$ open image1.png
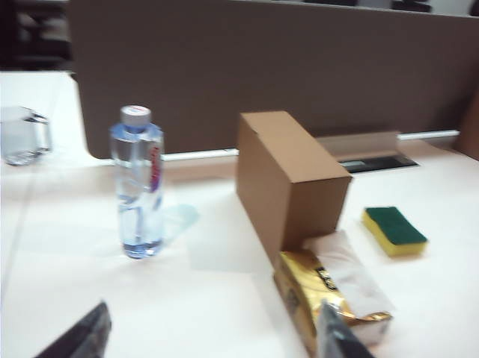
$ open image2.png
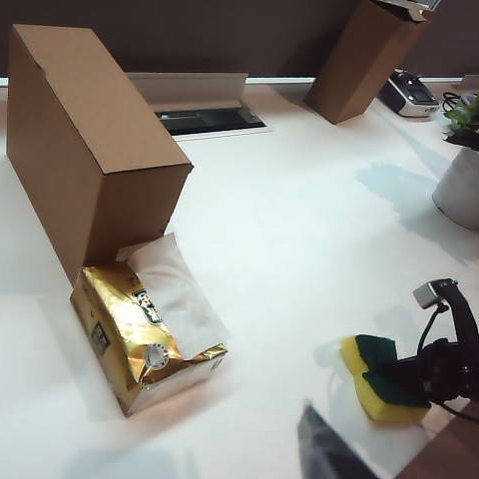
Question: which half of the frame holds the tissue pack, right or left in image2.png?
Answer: left

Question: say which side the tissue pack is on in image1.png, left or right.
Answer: right

